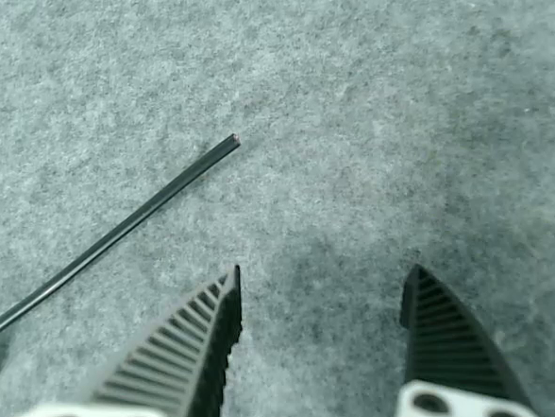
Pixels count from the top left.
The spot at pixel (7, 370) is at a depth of 17.9 cm.
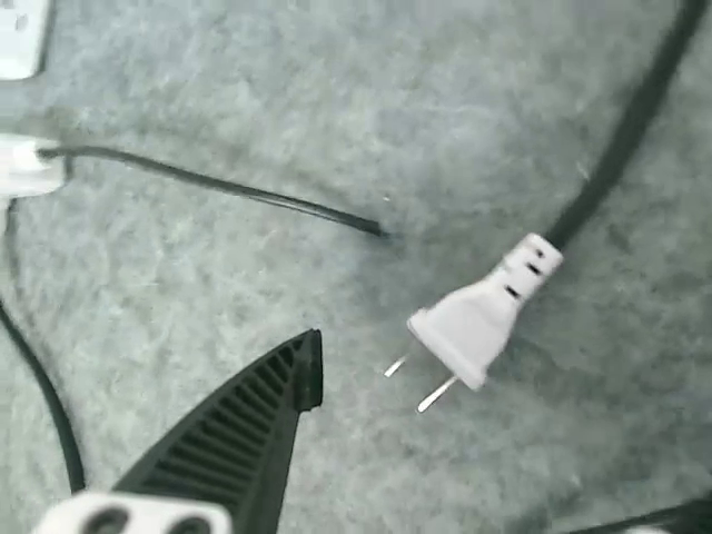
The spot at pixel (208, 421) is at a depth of 9.5 cm.
